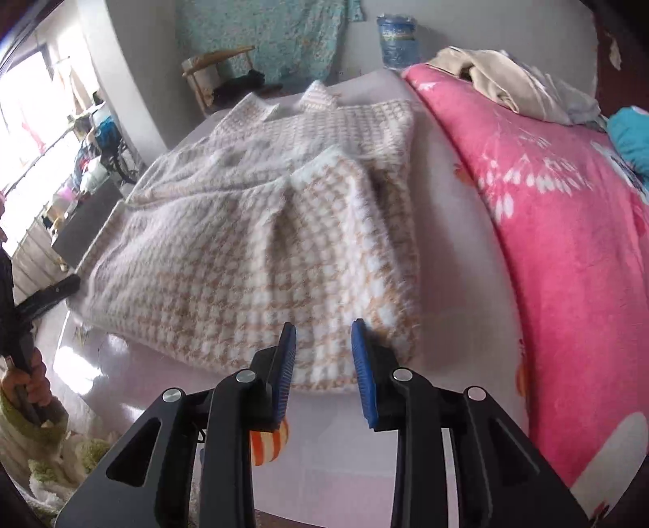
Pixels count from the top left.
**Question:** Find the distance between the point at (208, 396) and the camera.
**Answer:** 6.8 centimeters

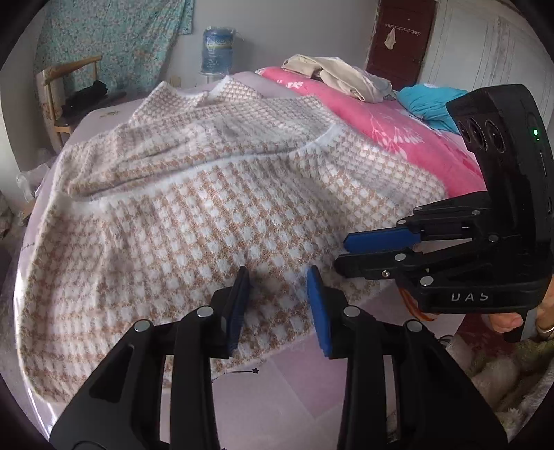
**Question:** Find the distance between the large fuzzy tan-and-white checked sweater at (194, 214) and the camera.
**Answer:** 14.9 centimeters

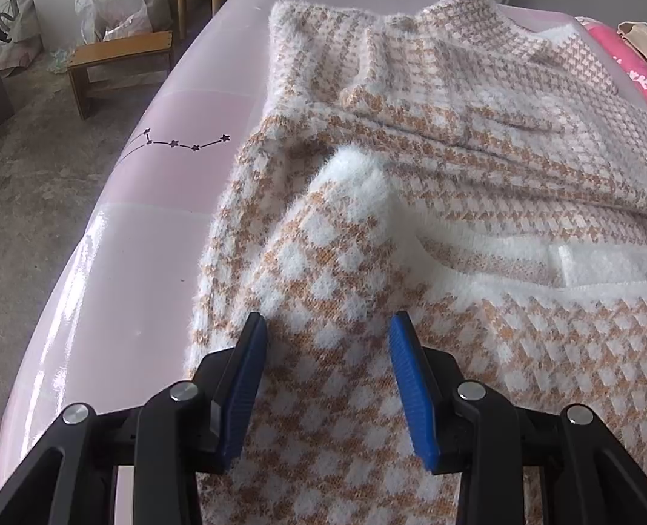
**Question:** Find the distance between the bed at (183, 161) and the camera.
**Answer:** 18.4 centimeters

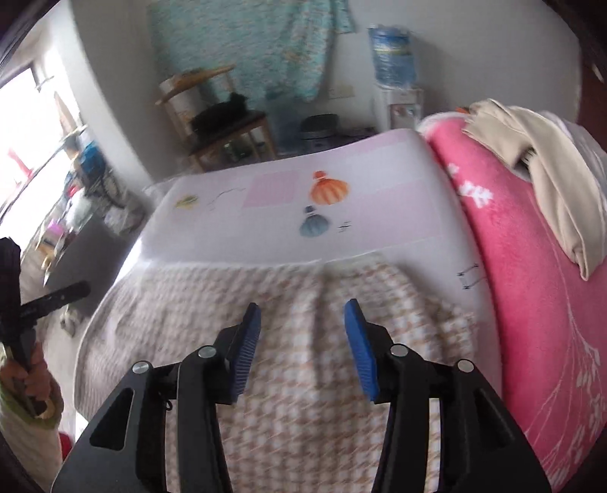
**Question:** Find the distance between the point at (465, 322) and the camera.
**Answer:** 14.7 centimeters

